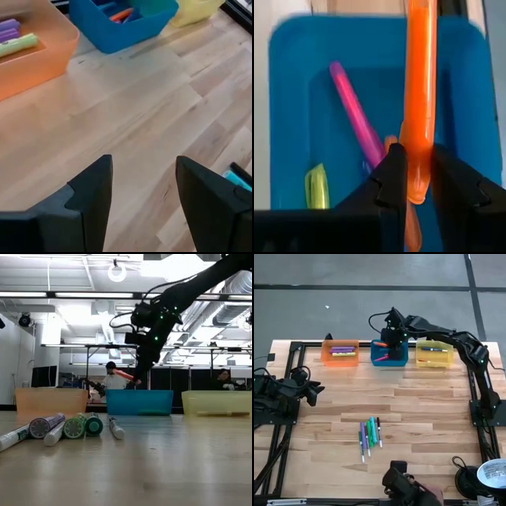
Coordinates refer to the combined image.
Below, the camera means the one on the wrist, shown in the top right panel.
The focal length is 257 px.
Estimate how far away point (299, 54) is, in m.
0.168
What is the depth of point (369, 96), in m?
0.204
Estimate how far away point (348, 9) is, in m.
0.214
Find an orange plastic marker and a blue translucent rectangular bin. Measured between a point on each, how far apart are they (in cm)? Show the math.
Orange plastic marker: pixel (419, 71), depth: about 9.6 cm
Blue translucent rectangular bin: pixel (296, 110), depth: about 17.8 cm
Difference in the image plane: about 7.9 cm
Depth difference = 17.8 - 9.6 = 8.2 cm
Total distance = sqrt(difference in the image plane^2 + depth difference^2) = sqrt(7.9^2 + 8.2^2) = 11.4 cm
